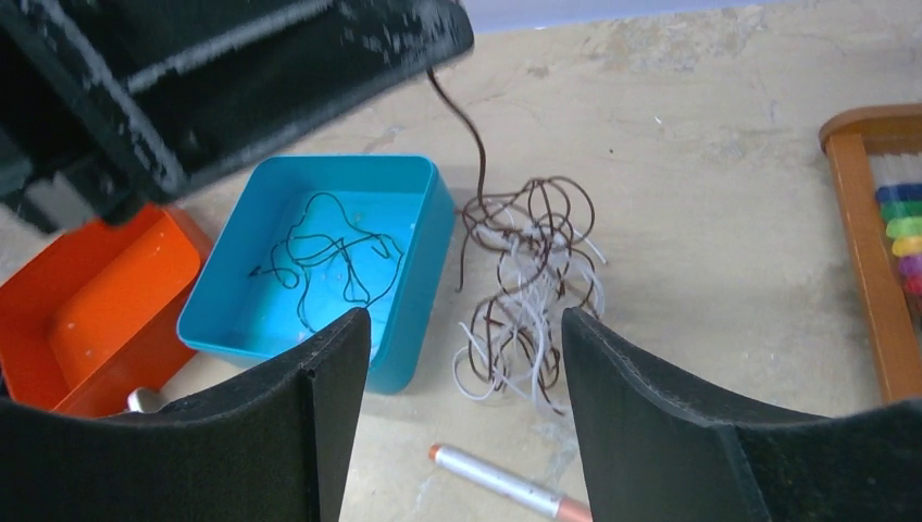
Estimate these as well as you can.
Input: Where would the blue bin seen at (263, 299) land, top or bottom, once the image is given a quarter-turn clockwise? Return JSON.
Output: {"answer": "top"}
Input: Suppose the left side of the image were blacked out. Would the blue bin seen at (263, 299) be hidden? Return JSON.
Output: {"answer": "yes"}
